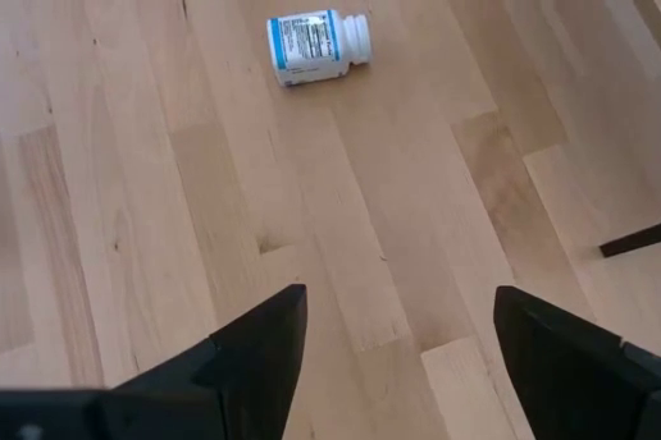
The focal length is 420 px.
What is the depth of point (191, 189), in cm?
35.5
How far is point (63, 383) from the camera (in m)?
0.320
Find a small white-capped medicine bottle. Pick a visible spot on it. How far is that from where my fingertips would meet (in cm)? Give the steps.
Where the fingertips would meet: pixel (405, 301), depth ≈ 10.9 cm
Small white-capped medicine bottle: pixel (320, 42), depth ≈ 34.1 cm
Ahead = object depth - fingertip depth = 34.1 - 10.9 = 23.2 cm
Right of the fingertips ≈ -4.6 cm
Down from the fingertips ≈ -17.2 cm
Distance = √(ahead² + right² + down²) = √(23.2² + (-4.6)² + (-17.2)²) = 29.2 cm
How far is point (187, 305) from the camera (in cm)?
33.3
